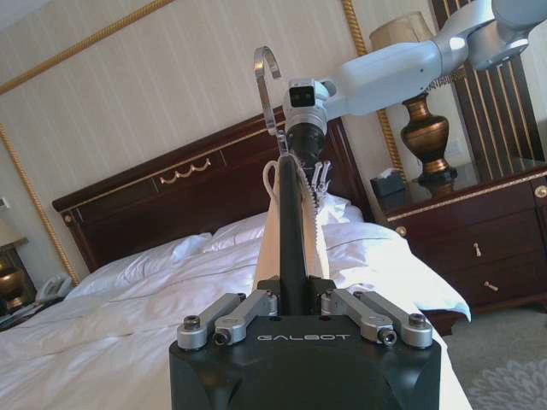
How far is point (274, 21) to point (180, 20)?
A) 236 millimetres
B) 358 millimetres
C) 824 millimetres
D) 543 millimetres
D)

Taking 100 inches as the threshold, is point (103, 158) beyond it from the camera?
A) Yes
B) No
B)

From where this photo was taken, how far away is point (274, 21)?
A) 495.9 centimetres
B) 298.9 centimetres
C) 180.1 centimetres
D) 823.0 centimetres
C)

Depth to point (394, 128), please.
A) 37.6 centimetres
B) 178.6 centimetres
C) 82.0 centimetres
B)

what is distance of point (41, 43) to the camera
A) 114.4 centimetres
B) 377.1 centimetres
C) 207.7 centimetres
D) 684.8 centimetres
C)

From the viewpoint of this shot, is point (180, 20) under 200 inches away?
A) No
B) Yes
B)

